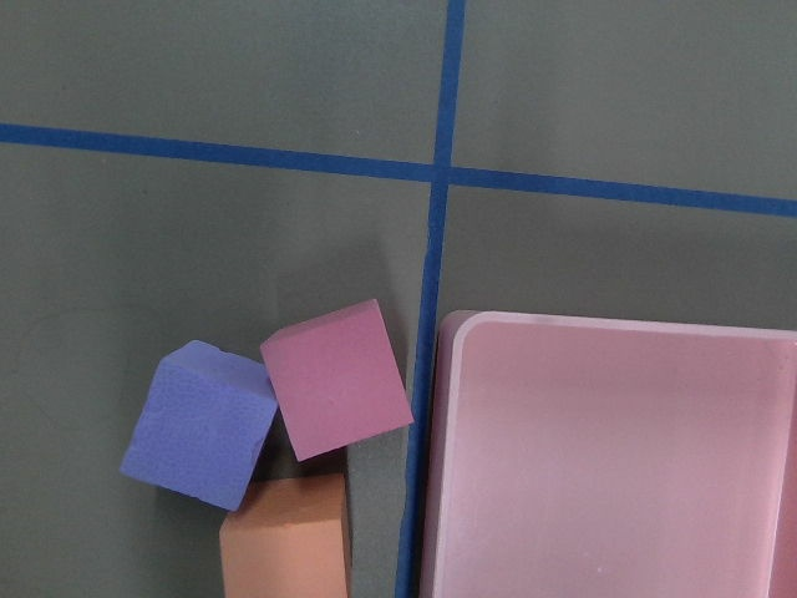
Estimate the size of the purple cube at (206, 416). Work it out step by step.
Real size ≈ 7.4 cm
Opposite edges: (178, 492), (229, 354)
Apparent size = √((229 - 178)² + (492 - 354)²) = 147 px
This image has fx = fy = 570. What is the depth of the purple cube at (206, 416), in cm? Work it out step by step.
Distance from the camera = focal length × real size / apparent size = 570 × 7.4 / 147 = 28.7 cm
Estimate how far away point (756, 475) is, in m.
0.36
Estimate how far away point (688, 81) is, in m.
0.34
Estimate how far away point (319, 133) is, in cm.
33.1
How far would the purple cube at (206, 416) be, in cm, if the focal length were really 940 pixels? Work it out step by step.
Distance from the camera = focal length × real size / apparent size = 940 × 7.4 / 147 = 47.3 cm
